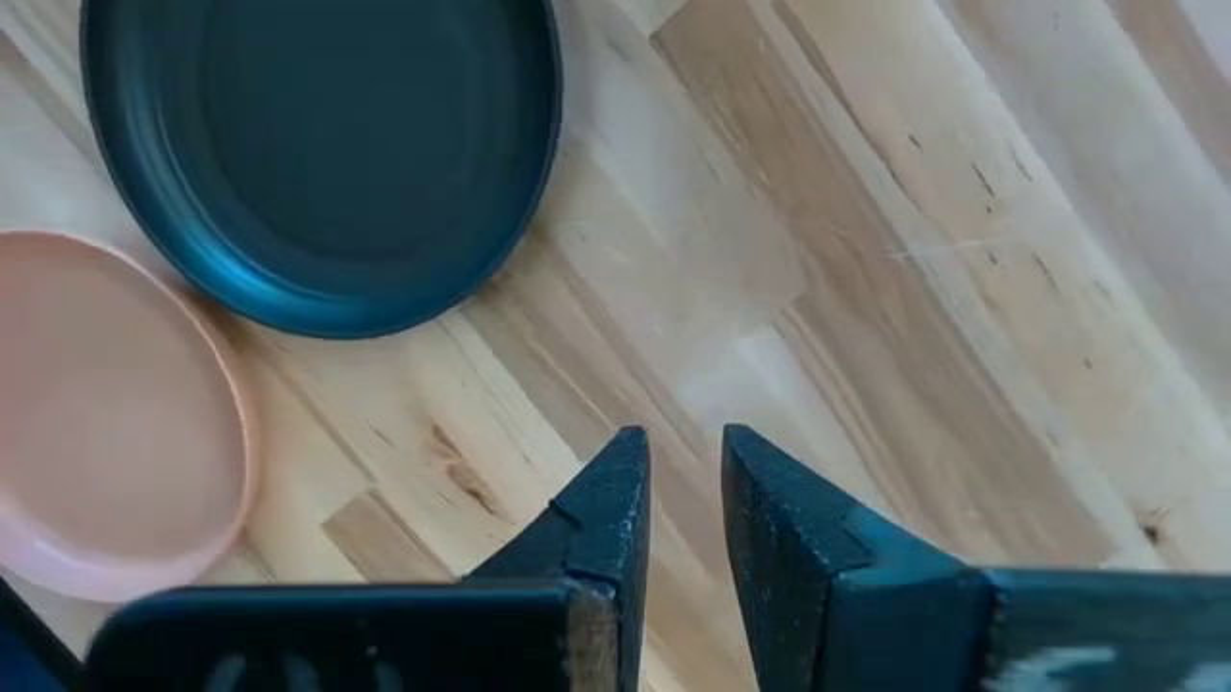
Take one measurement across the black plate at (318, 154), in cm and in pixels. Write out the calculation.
Actual size ≈ 18.5 cm
Opposite edges: (108, 170), (549, 170)
Size in the image = 549 − 108 = 441 px
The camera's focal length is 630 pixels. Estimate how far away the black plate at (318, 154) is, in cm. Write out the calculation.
Depth = focal length × actual size ÷ size in the image = 630 × 18.5 ÷ 441 = 26.4 cm
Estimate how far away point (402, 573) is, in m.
0.31
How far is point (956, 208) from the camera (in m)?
0.24
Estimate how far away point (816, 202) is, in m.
0.25
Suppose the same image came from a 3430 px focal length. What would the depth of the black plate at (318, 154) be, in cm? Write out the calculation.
Depth = focal length × actual size ÷ size in the image = 3430 × 18.5 ÷ 441 = 143.9 cm
